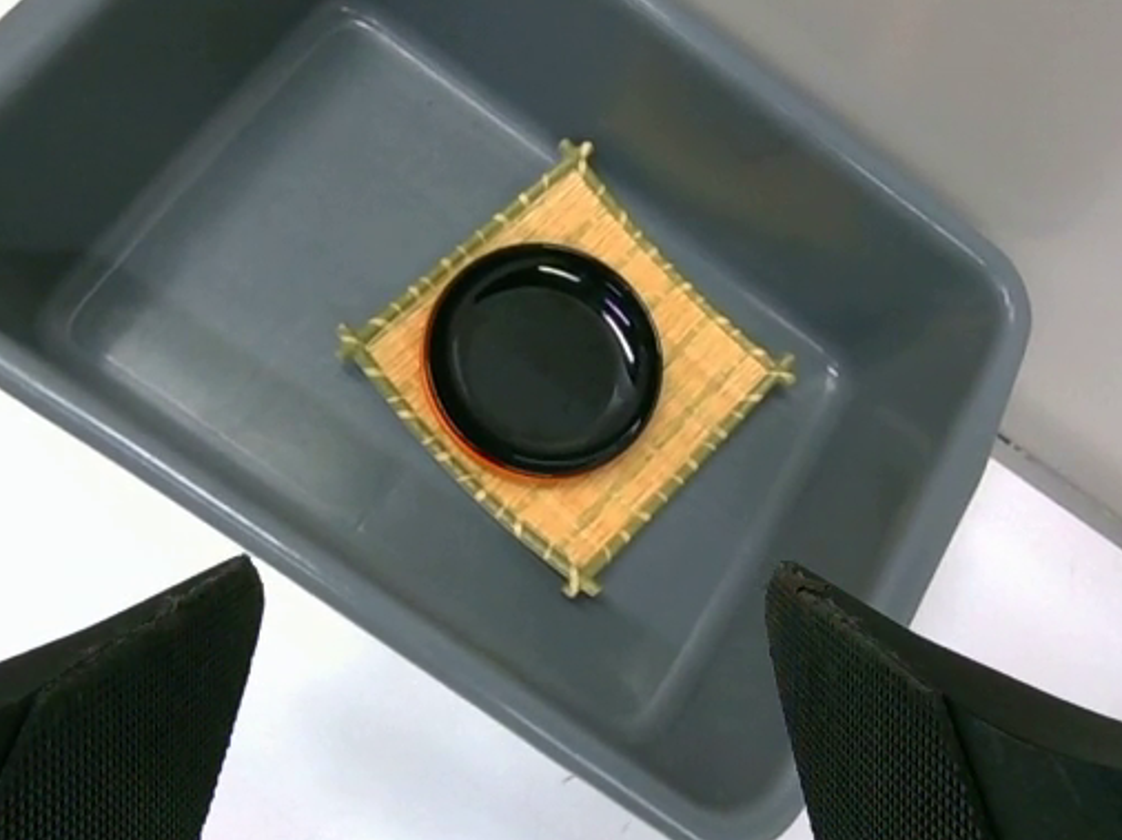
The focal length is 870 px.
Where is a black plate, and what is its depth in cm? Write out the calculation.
Position in the image: (542, 342)
Opposite edges: (426, 360), (661, 360)
Apparent size = 661 - 426 = 235 px
Real size ~ 14.9 cm
Distance = focal length * real size / apparent size = 870 * 14.9 / 235 = 55.2 cm
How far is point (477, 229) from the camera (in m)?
0.579
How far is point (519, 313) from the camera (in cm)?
55.7
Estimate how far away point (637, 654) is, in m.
0.549
